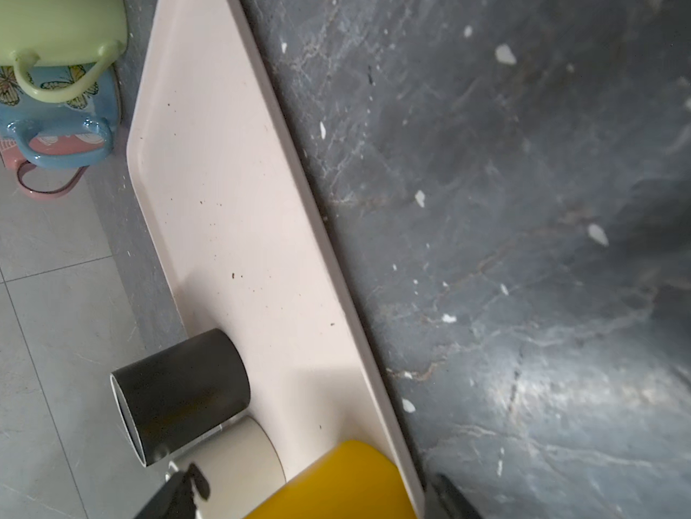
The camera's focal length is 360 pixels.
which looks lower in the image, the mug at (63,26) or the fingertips In the image, the fingertips appear lower than the mug at (63,26).
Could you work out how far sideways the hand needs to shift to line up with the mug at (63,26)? Looks like 194 mm left.
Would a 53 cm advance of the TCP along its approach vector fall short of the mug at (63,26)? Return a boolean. false
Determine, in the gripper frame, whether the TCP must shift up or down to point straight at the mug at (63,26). You'd move up.
